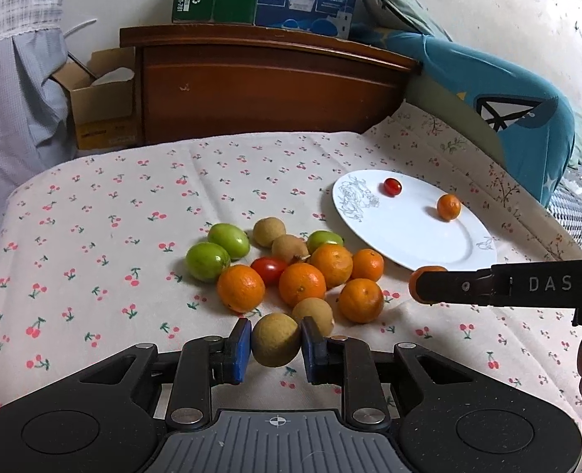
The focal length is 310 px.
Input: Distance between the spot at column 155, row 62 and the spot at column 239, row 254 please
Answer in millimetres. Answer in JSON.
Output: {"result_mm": 320}
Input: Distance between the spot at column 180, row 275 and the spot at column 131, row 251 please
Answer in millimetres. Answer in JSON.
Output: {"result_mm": 51}
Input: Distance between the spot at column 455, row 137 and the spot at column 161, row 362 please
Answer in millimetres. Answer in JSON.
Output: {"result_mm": 487}
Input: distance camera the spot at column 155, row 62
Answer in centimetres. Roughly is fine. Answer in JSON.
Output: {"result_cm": 35}
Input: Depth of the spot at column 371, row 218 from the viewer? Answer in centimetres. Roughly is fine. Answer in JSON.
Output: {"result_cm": 32}
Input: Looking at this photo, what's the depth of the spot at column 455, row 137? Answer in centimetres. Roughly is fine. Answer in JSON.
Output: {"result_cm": 42}
